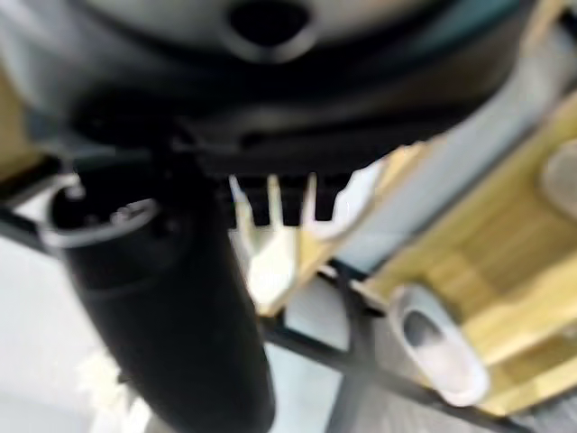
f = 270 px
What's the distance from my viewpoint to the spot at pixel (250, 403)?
Somewhere near 8.6 cm.

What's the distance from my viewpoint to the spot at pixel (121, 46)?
Somewhere near 4.2 cm.

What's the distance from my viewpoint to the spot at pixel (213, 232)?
Somewhere near 6.6 cm.

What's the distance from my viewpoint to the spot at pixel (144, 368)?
Somewhere near 6.8 cm.

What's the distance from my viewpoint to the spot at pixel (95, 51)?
Somewhere near 4.2 cm.

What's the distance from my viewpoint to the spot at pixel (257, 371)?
Somewhere near 8.5 cm.

